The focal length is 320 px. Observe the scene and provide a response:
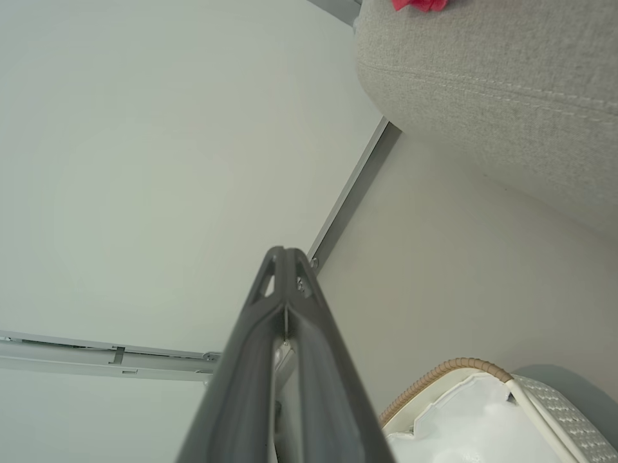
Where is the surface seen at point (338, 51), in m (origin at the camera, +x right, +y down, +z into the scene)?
(0.058, -0.354, 0.629)

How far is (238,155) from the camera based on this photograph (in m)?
0.675

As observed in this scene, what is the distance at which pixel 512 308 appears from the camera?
1.585 feet

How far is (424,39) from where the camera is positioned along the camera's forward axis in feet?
0.848

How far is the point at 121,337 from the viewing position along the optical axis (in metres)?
0.837

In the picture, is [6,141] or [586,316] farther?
[6,141]

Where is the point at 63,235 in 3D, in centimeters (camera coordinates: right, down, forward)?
(-54.2, 1.0, 64.0)

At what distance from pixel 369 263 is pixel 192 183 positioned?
1.461 ft

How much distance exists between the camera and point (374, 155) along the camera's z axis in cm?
84.6

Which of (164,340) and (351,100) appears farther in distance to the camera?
(164,340)

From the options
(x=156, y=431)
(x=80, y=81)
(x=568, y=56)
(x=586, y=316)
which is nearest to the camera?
(x=568, y=56)

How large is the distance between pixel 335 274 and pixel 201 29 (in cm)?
64.2

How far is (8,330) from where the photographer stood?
718mm

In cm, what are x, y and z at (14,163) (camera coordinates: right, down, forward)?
(-56.3, -13.2, 53.7)

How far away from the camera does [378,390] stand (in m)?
0.651

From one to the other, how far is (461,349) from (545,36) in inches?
18.82

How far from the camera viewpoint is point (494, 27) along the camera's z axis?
0.656 ft

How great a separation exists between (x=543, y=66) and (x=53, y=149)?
28.44 inches

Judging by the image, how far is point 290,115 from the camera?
664 mm

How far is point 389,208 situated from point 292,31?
0.422 meters

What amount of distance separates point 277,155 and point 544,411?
1.937 ft

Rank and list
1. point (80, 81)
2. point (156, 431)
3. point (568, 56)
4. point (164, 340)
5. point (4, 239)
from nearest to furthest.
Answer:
point (568, 56) < point (80, 81) < point (4, 239) < point (156, 431) < point (164, 340)

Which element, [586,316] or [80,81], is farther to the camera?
[80,81]
